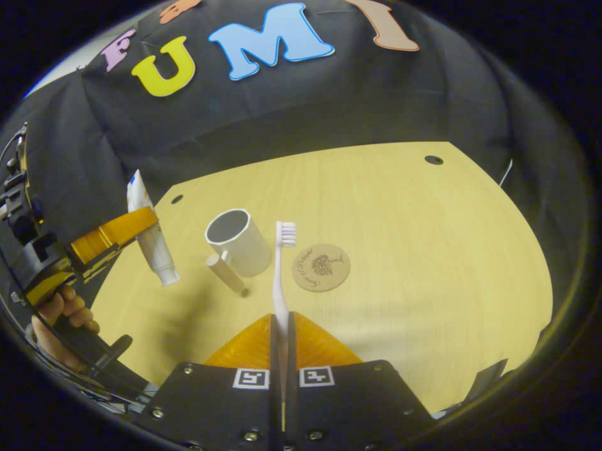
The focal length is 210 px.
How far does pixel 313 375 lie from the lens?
63 mm

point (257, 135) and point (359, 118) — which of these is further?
point (257, 135)

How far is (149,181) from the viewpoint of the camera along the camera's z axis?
31.36 inches

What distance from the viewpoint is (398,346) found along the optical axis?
168mm

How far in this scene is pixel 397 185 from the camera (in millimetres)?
387

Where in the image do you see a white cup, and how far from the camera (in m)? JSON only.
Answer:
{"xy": [238, 241], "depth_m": 0.237}

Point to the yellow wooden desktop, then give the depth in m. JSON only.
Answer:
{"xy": [414, 251], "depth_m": 0.261}

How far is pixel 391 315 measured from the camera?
20.1 centimetres

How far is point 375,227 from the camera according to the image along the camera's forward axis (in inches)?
12.30

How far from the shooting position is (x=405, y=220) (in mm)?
310

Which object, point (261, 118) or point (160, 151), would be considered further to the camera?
point (160, 151)

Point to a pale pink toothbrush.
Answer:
(280, 296)

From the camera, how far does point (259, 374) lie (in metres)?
0.061

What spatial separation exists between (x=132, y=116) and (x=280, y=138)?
0.703 metres

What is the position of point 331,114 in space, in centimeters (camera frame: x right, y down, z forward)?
(10.1, -38.0, 53.2)

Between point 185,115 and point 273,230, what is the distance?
0.645 m

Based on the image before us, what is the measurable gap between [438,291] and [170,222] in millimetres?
623

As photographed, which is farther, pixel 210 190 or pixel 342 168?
pixel 210 190

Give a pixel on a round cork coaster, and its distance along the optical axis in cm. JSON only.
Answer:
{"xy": [321, 267], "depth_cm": 27.1}

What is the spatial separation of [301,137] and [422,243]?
522mm

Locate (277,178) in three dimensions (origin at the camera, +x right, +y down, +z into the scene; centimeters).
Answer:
(-6.0, -14.1, 51.9)
